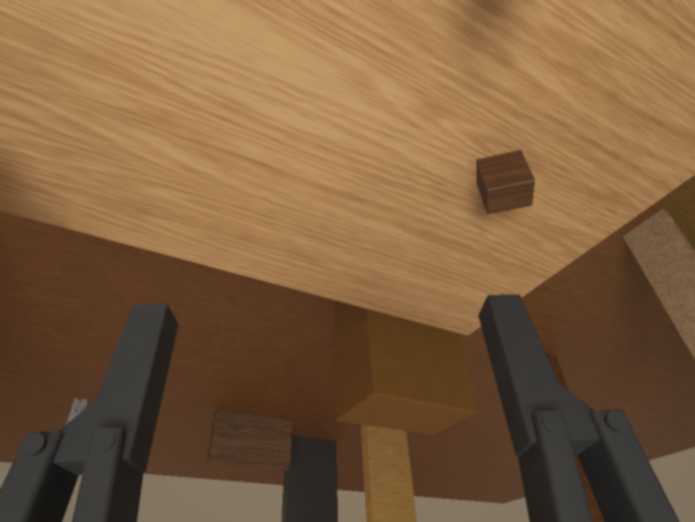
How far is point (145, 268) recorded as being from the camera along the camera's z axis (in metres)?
1.710

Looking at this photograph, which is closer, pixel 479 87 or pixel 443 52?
pixel 443 52

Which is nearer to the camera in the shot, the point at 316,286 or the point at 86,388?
the point at 316,286

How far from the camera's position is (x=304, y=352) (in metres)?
2.282

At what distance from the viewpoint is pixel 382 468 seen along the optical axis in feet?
8.111

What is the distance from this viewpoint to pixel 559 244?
60.3 cm

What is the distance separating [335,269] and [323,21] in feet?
1.095

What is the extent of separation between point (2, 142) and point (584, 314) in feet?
7.348

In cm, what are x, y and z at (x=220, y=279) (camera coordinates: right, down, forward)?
(-50.8, 7.3, 178.1)

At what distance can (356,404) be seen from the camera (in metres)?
1.529

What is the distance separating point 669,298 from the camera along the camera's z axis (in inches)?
57.37

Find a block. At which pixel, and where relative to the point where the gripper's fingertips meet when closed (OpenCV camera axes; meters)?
(505,182), offset (0.166, -0.094, 0.324)

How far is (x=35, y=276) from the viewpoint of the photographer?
1722 millimetres

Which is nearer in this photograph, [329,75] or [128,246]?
[329,75]

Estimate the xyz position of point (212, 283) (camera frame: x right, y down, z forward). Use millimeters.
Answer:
(-547, 91, 1799)

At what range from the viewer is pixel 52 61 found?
0.387 metres

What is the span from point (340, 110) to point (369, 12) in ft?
0.305

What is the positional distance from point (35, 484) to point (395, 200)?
1.537ft
